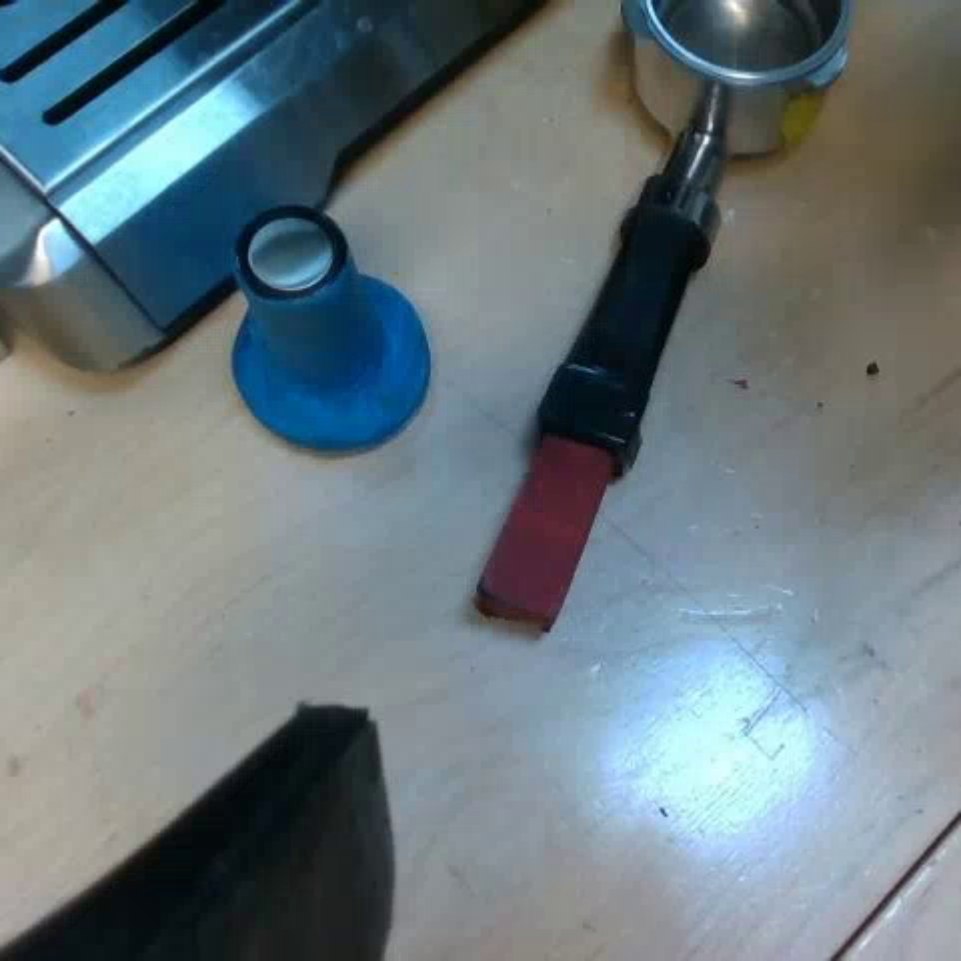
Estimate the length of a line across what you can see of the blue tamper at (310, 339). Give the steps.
True size ≈ 4.7 cm
Opposite edges: (245, 402), (374, 279)
Apparent size = √((374 - 245)² + (402 - 279)²) = 178 px
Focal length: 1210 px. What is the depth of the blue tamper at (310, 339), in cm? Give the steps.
Depth = focal length · true size / apparent size = 1210 · 4.7 / 178 = 31.9 cm
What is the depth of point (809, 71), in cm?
32.8
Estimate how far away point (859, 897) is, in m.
0.310
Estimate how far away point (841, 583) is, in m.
0.332
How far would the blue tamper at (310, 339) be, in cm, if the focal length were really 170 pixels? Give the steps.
Depth = focal length · true size / apparent size = 170 · 4.7 / 178 = 4.5 cm
